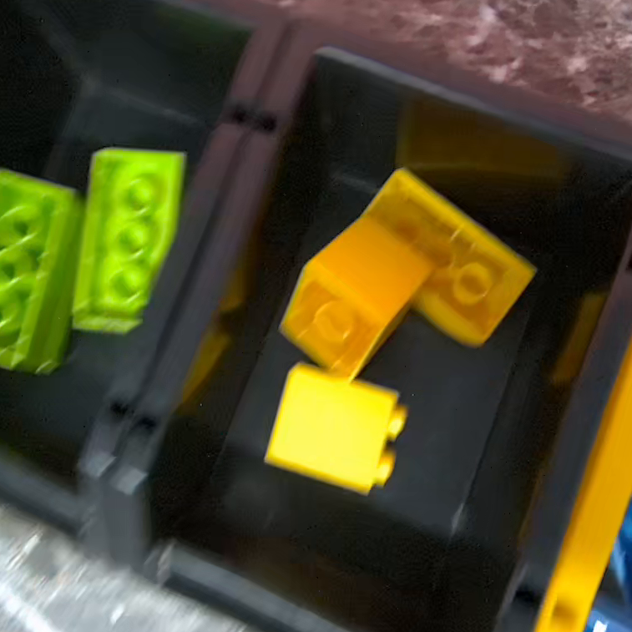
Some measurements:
Prompt: Suppose the green brick seen at column 7, row 306 is moved to where the yellow brick seen at column 336, row 428 now sits. Which way does it go in the image, left or right?
Response: right

Prompt: Which direction, right or left as seen by the camera, moves the yellow brick seen at column 336, row 428 horizontally farther from the green brick seen at column 7, row 306?
Response: right

Prompt: In a top-to-bottom list of what's in the photo, would the green brick seen at column 7, row 306 be placed ahead of the yellow brick seen at column 336, row 428?
Response: yes

